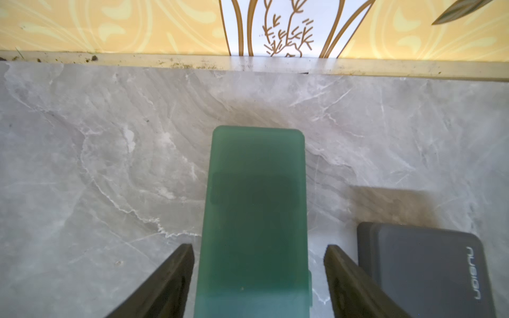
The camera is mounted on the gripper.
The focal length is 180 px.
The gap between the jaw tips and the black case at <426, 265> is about 110 mm.
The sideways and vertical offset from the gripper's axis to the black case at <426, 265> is 107 mm right and 21 mm down.
